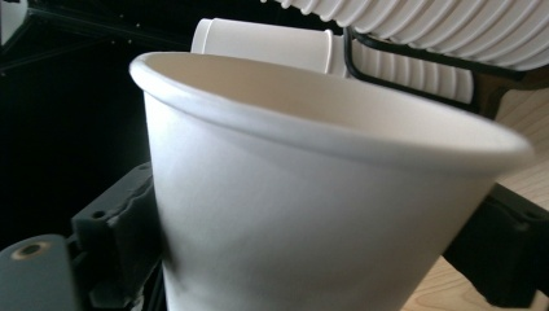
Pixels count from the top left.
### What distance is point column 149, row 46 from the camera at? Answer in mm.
Somewhere near 1470 mm.

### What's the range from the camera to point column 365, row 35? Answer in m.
That's 0.194 m.

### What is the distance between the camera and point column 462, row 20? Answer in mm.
Depth: 159 mm.

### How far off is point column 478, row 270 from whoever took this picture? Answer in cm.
Maybe 6.9 cm.

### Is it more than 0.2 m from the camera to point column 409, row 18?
no

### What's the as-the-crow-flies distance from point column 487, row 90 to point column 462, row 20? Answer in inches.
That's roughly 3.5 in.

